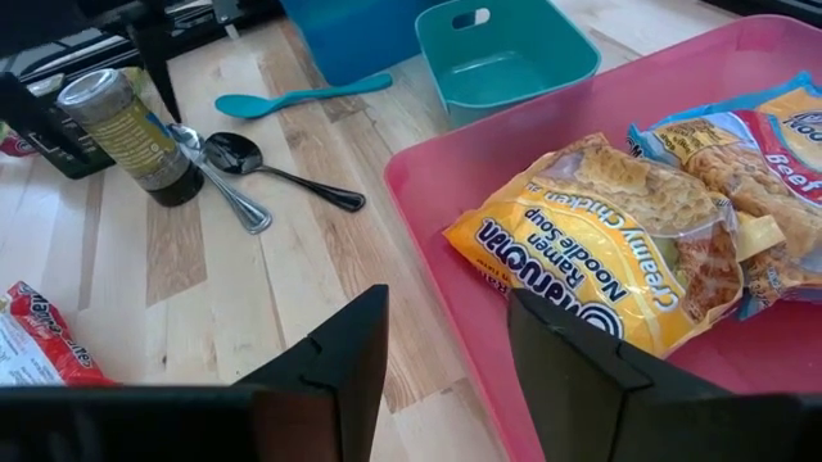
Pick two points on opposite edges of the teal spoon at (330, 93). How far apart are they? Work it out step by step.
True size: about 17.3 cm
Endpoints: (218, 110), (391, 85)
Size in pixels = sqrt((391 - 218)^2 + (110 - 85)^2) = 175 px
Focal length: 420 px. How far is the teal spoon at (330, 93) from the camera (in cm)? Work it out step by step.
Distance = focal length * true size / size in pixels = 420 * 17.3 / 175 = 41.5 cm
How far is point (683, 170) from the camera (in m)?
0.215
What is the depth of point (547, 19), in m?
0.323
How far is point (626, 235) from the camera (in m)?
0.198
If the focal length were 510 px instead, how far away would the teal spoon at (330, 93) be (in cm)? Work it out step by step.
Distance = focal length * true size / size in pixels = 510 * 17.3 / 175 = 50.4 cm
